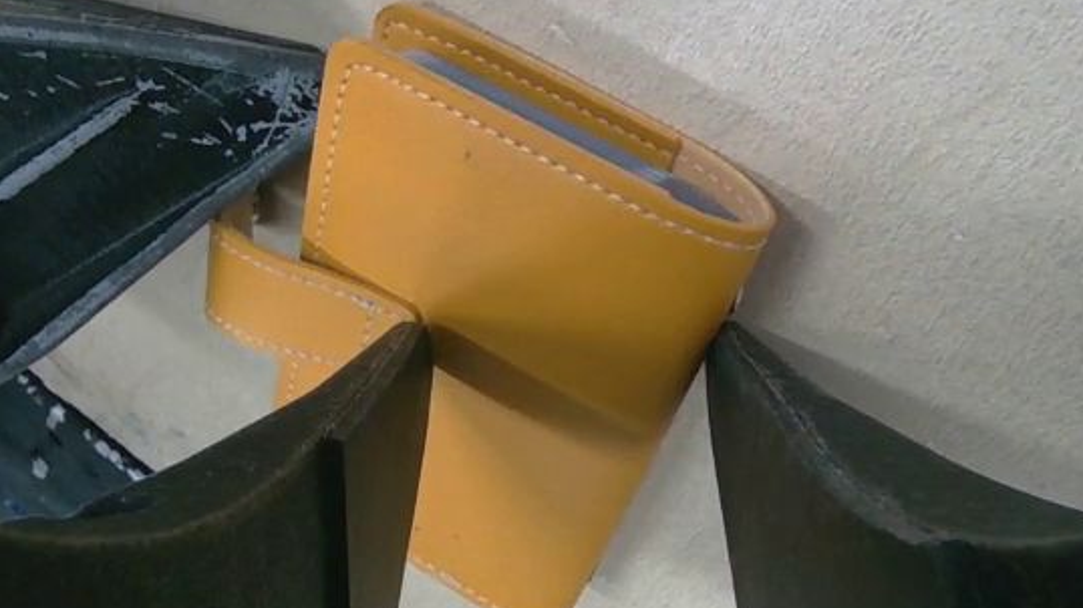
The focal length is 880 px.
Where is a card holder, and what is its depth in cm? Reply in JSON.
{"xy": [562, 254], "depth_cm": 13.4}
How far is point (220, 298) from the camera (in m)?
0.161
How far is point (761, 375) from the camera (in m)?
0.116
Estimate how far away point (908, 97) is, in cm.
12.3
